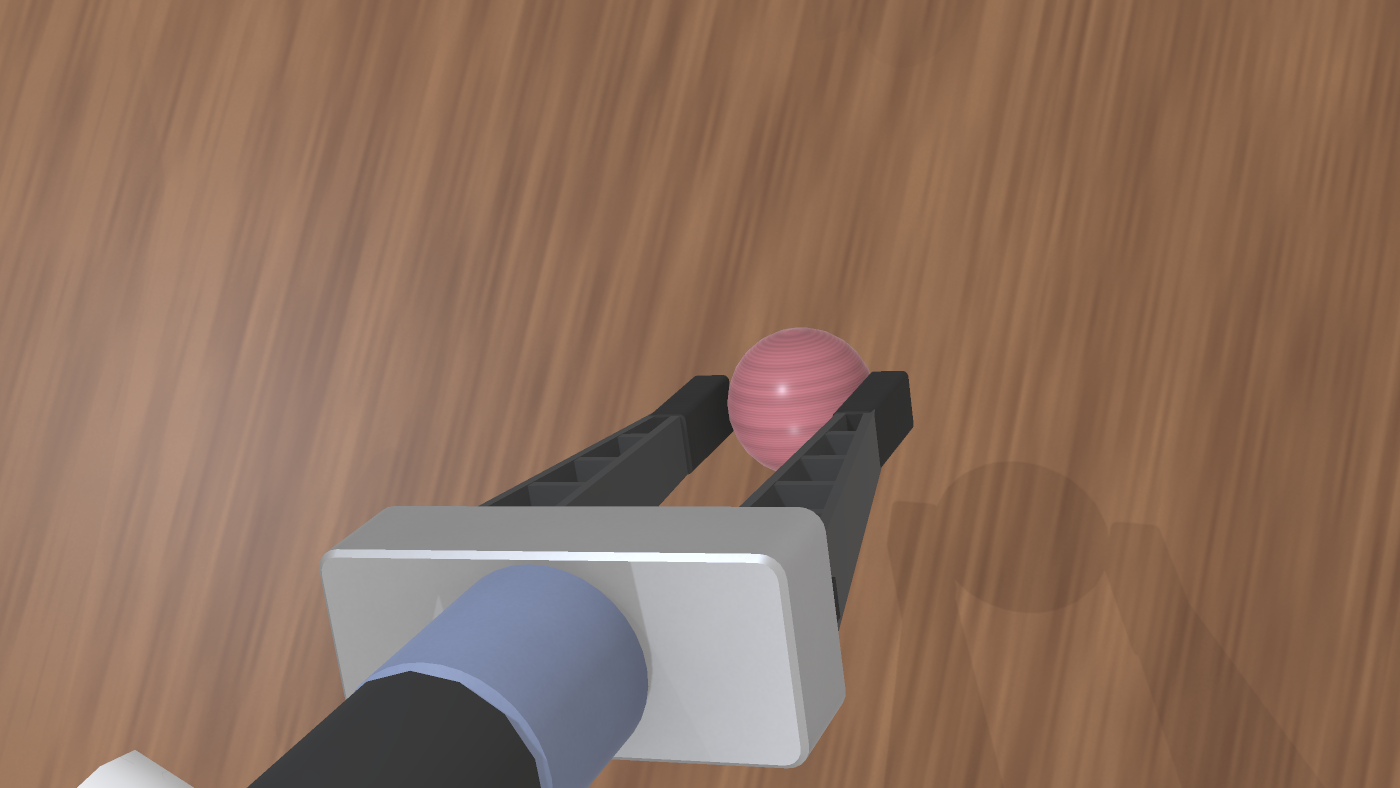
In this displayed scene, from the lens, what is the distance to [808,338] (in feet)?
1.681

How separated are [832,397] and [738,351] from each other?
138 millimetres

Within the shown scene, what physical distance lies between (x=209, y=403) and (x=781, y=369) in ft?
0.711

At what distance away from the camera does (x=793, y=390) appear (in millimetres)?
504

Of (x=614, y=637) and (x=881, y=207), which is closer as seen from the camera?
(x=614, y=637)

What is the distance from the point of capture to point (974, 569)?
0.627 m

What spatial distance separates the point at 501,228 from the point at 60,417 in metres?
0.148

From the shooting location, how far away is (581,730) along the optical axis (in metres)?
0.352

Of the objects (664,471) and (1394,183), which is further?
(1394,183)

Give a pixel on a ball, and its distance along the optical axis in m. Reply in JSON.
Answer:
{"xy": [790, 390], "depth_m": 0.504}

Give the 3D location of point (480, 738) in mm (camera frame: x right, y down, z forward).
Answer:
(-35, 55, 328)

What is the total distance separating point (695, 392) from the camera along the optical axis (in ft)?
1.691

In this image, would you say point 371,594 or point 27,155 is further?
point 27,155

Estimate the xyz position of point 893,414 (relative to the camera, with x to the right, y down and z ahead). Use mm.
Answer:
(46, 5, 497)

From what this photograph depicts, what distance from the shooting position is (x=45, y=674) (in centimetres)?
62.5

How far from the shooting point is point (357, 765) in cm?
31.2

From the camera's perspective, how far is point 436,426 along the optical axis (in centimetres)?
63.7

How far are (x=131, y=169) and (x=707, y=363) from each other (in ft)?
0.629
